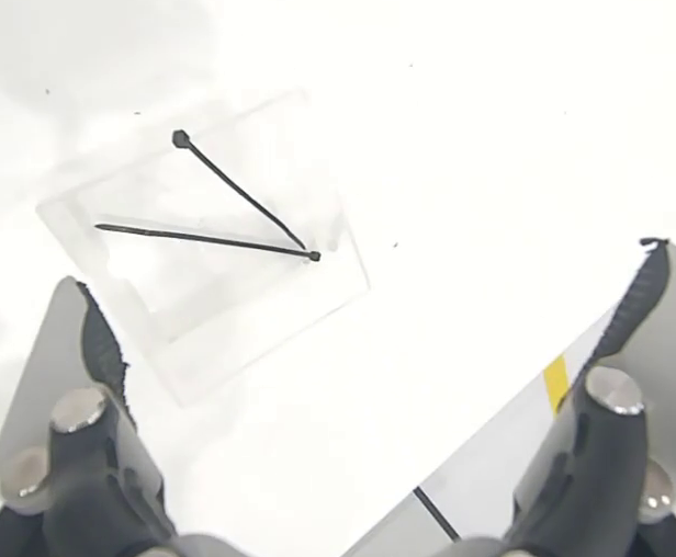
Q1. Say the depth of point (235, 537). [centimetres]
A1. 29.0 centimetres

Q2. For the log: distance between point (183, 308) and point (596, 211) (centimetres)?
A2. 28.5 centimetres

Q3. Does point (441, 99) lie beyond 10 centimetres of the camera? Reply YES or NO.
A3. YES

Q4. Depth of point (0, 42) from the viewer (centimetres)?
A4. 15.7 centimetres

Q5. I need to know which of point (179, 313) and point (596, 211) is farther from the camera.
A5. point (596, 211)

Q6. In the actual world, point (179, 313) is how far from point (235, 537) (centimetres)?
A6. 15.0 centimetres

Q7. please estimate depth for point (111, 139)
[centimetres]
A7. 18.3 centimetres

Q8. how far away is point (183, 308) from the camera in this shot
[centimetres]
A8. 22.2 centimetres

